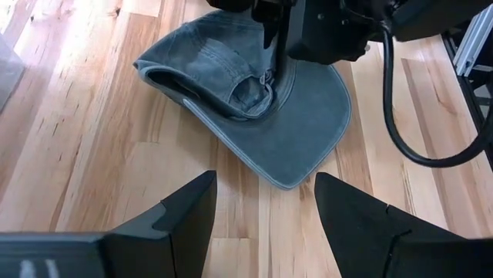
- The grey hat near (x=278, y=119) - right of the hand or not?
A: No
B: Yes
- B
- how far is the grey hat near (x=278, y=119) in front of gripper along the direction its pointing
A: 9.8in
B: 6.8in
- B
